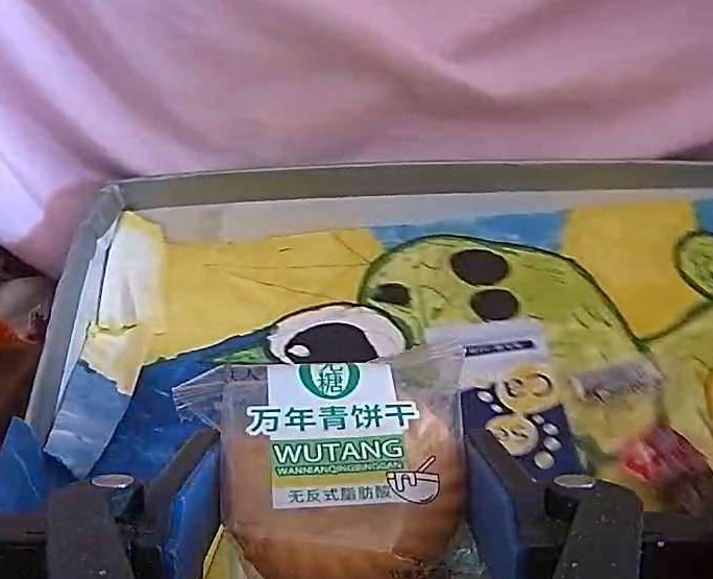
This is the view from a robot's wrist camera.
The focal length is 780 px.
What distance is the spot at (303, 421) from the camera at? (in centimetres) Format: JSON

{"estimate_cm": 14.5}

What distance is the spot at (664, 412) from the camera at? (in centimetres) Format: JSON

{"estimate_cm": 26.3}

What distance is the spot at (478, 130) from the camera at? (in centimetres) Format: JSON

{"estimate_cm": 32.8}

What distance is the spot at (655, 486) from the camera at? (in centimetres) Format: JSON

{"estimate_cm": 23.0}

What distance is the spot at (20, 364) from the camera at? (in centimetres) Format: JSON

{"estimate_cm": 26.9}

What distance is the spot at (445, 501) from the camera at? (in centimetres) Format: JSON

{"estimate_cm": 14.0}

